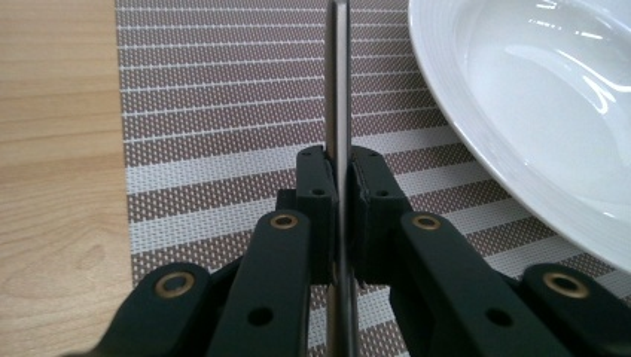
1. How far off is the plate at pixel <537, 112> from whoever took this picture, in centimeters? Answer in a sentence.
The camera depth at the plate at pixel <537, 112> is 18.1 cm.
2. I need to know which of pixel <575, 58> and pixel <560, 278> is farther from the camera. Answer in a sentence.
Comparing how far pixel <575, 58> and pixel <560, 278> are from the camera, the farther is pixel <575, 58>.
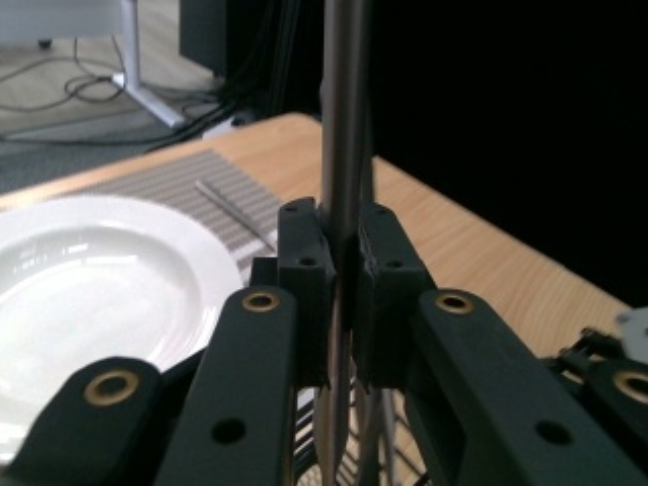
3. How far off is pixel <246, 112> from whoever took this picture, in centimeters? Answer in a sentence.
The camera depth at pixel <246, 112> is 199.0 cm.
4. I need to know which of the thin bar at pixel <235, 211> and pixel <219, 274> is farther from the camera. Answer in a sentence.
Comparing how far the thin bar at pixel <235, 211> and pixel <219, 274> are from the camera, the farther is the thin bar at pixel <235, 211>.
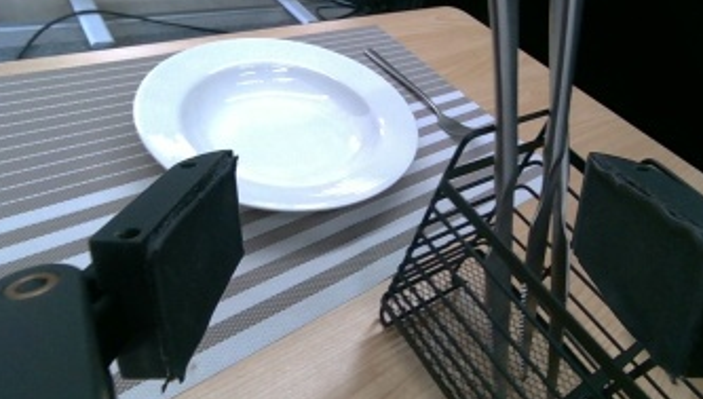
5. How far off is the plate at pixel <277, 117> from whoever took this picture, in centimeters? Answer in a sentence.
The camera depth at the plate at pixel <277, 117> is 38.8 cm.
6. I need to know which of pixel <224, 351> and pixel <68, 349> is farther from the camera. Answer in a sentence.
Comparing how far pixel <224, 351> and pixel <68, 349> are from the camera, the farther is pixel <224, 351>.
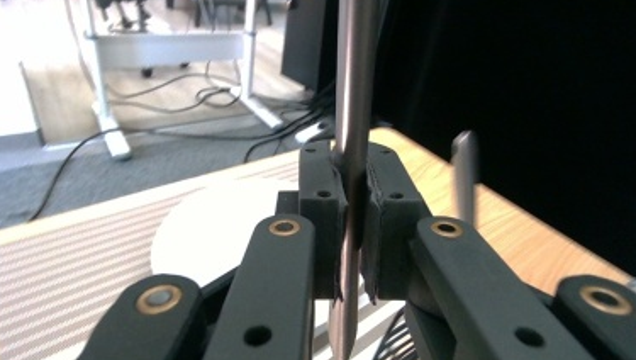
7. How far off is the knife at pixel <351, 102> from whoever took this picture, in centimeters? Answer in a sentence.
The camera depth at the knife at pixel <351, 102> is 8.6 cm.
8. I need to know which of pixel <26, 199> and pixel <158, 26> is farther from the camera. Answer in a sentence.
Comparing how far pixel <26, 199> and pixel <158, 26> are from the camera, the farther is pixel <158, 26>.
